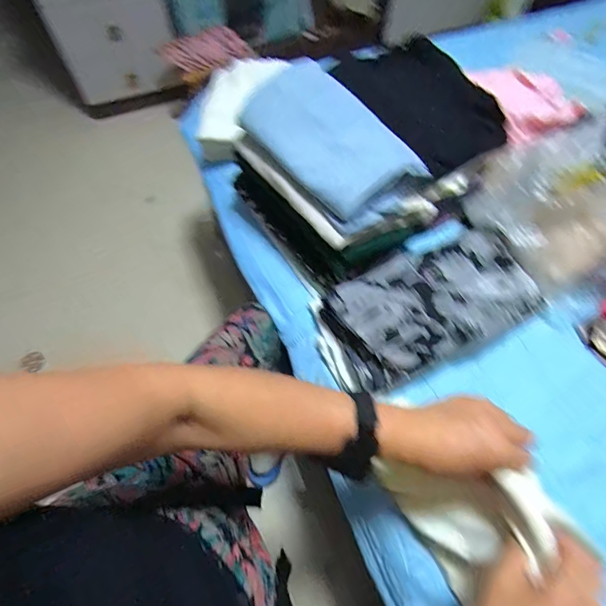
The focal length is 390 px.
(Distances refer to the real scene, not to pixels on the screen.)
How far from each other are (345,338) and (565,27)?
1222 mm

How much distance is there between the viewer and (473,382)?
0.582m

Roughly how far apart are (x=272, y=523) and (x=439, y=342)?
26.98 inches

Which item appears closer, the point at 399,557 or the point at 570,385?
the point at 399,557

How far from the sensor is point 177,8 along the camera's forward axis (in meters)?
1.527

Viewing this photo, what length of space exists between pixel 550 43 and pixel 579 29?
0.146m

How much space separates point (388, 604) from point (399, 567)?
0.050 meters

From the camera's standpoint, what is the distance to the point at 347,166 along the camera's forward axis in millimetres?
557

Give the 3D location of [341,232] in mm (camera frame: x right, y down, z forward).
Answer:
(56, -101, 557)

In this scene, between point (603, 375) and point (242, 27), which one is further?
point (242, 27)

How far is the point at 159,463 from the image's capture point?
50.9 centimetres

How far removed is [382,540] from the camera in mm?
520

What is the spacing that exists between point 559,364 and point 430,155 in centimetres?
46.0

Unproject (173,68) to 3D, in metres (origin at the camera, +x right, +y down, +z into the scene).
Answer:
(-0.524, -0.947, 1.565)

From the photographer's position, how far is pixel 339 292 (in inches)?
22.98

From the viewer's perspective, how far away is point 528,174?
571mm

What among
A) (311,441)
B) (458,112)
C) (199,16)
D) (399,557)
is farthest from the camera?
(199,16)

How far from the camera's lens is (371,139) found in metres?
0.562

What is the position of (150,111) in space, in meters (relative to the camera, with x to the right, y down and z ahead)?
(-0.680, -0.853, 1.721)

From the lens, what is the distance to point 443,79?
0.689m

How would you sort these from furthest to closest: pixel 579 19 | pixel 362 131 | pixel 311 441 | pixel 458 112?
1. pixel 579 19
2. pixel 458 112
3. pixel 362 131
4. pixel 311 441

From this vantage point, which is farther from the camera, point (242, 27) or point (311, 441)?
point (242, 27)

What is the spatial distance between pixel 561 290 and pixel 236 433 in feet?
1.873
